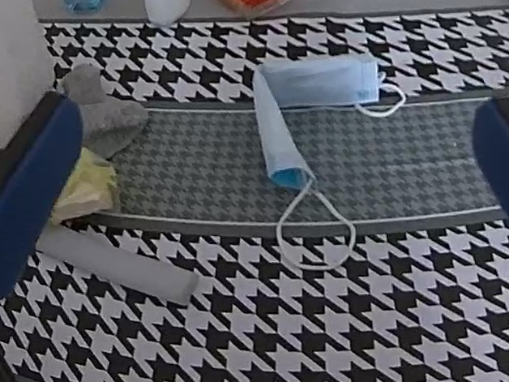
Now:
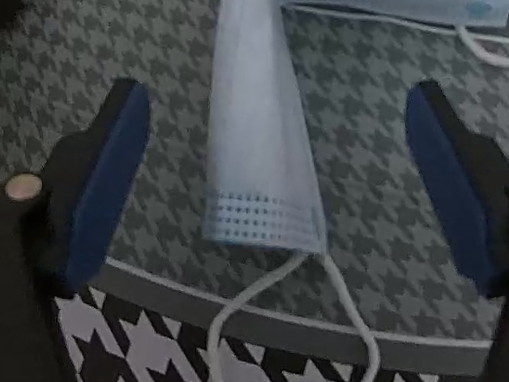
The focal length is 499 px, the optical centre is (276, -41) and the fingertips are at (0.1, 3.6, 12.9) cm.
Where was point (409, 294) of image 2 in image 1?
[360, 204]
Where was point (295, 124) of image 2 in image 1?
[295, 148]
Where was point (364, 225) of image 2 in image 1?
[332, 183]
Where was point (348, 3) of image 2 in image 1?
[303, 104]
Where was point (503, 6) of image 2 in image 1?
[374, 91]
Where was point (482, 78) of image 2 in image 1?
[372, 123]
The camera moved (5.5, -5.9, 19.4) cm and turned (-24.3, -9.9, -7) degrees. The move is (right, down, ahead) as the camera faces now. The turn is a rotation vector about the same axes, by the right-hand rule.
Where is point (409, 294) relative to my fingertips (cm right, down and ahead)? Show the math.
In image 1: (360, 204)
Lens distortion: significant, but it mostly cancels in the depth
Corrected for the turn = (360, 204) rotated by (24.3, 9.9, 7) degrees = (422, -8)
Parallax in y = -8 - 294 = -302 px
Pixels from centre = -8 - (-41) = 33 px
Depth = (focal length * move down - pixels from centre * move ahead) / parallax = (499 * (-5.9) - 33 * 19.4) / (-302) = (-2944.1 - 640.2) / (-302) = -3584.3 / (-302) = 11.9 cm
Right of the camera ≈ 3.9 cm
Down from the camera ≈ 9.9 cm
From the fingertips = (right, down, depth) - fingertips = (3.9, 9.9, 11.9) - (0.1, 3.6, 12.9) = (3.8, 6.3, -1.0) cm
Between the fingers? no
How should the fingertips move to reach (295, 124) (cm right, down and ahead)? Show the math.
In image 1: (295, 148)
Lens distortion: small
Corrected for the turn = (295, 148) rotated by (24.3, 9.9, 7) degrees = (370, -65)
Parallax in y = -65 - 124 = -189 px
Pixels from centre = -65 - (-41) = -24 px
Depth = (focal length * move down - pixels from centre * move ahead) / parallax = (499 * (-5.9) - (-24) * 19.4) / (-189) = (-2944.1 - (-465.6)) / (-189) = -2478.5 / (-189) = 13.1 cm
Right of the camera ≈ 0.5 cm
Down from the camera ≈ 4.5 cm
From the fingertips = (right, down, depth) - fingertips = (0.5, 4.5, 13.1) - (0.1, 3.6, 12.9) = (0.4, 0.9, 0.2) cm
Between the fingers? yes
